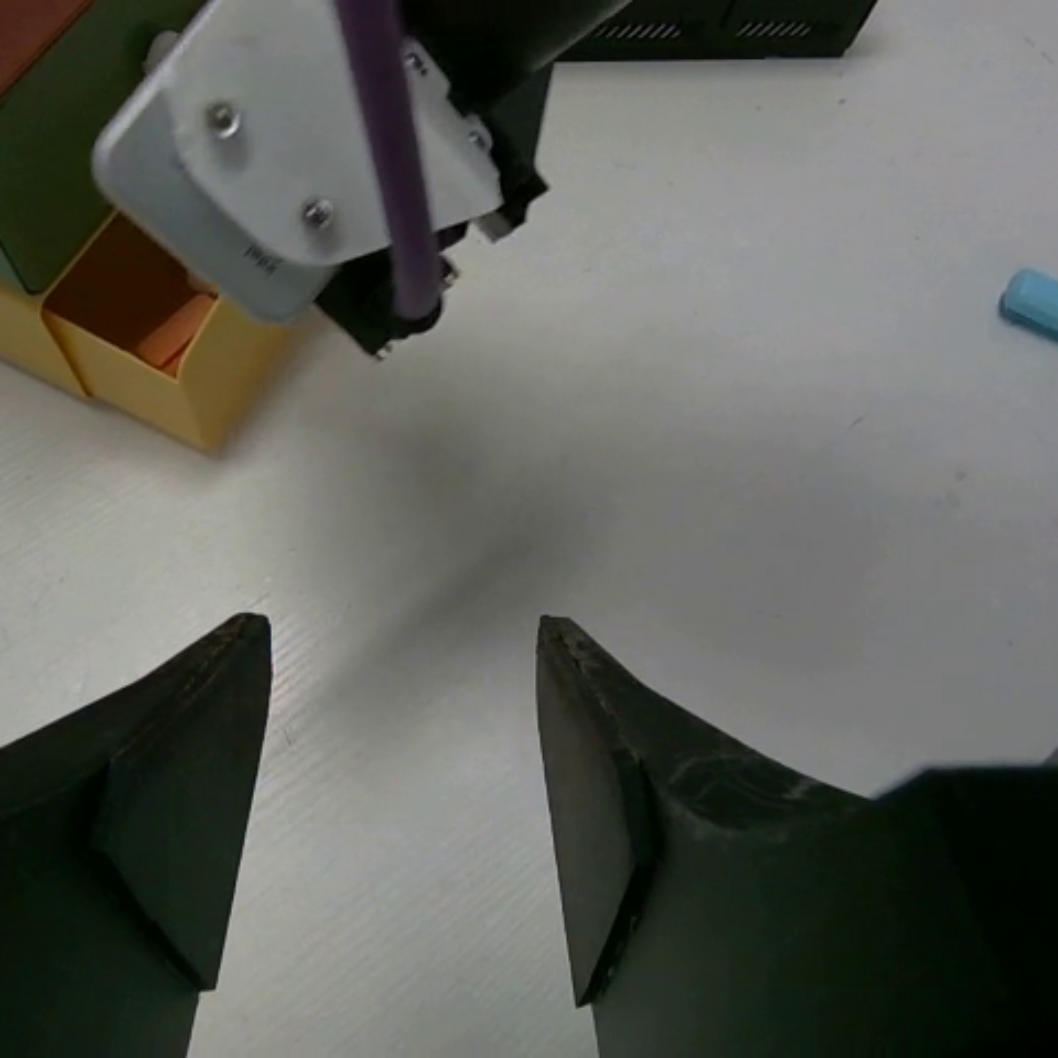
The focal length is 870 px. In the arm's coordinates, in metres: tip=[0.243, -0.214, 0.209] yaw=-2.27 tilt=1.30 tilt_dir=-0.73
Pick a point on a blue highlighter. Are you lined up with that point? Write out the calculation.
Blue highlighter: pixel (1037, 303)
Where the gripper would land if lowered straight down: (366, 788)
Error right in the image: about 0.327 m
Error up in the image: about 0.234 m
Image right, in the arm's axes = (cos(yaw), sin(yaw)) = (cos(-2.27), sin(-2.27)) = (-0.644, -0.765)
Image up, in the arm's axes = (-sin(yaw), cos(yaw)) = (0.765, -0.644)
Move = error right * image right + error up * image up = 0.327 * (-0.644, -0.765) + 0.234 * (0.765, -0.644) = (-0.032, -0.401) m
New position = tip + move = (0.243, -0.214) + (-0.032, -0.401) = (0.211, -0.615) m
Distance to move = sqrt((-0.032)^2 + (-0.401)^2) = 0.402 m
Lined up (within 0.02 m)? 0.402 >= 0.02, so no
